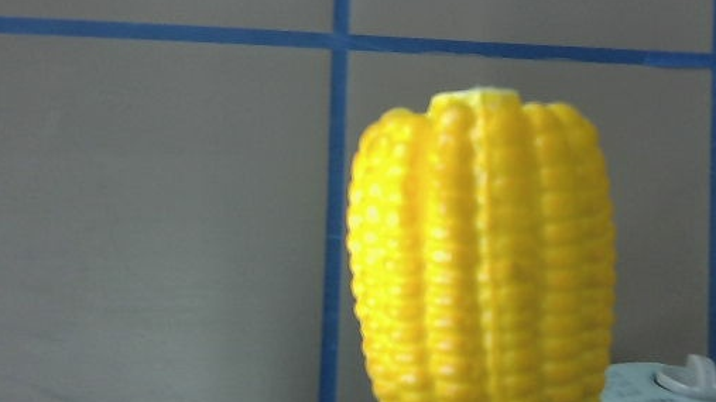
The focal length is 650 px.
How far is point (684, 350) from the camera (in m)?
0.409
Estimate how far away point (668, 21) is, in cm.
42.0
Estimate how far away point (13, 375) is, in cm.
35.6
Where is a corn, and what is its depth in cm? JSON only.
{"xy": [482, 234], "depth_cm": 10.7}
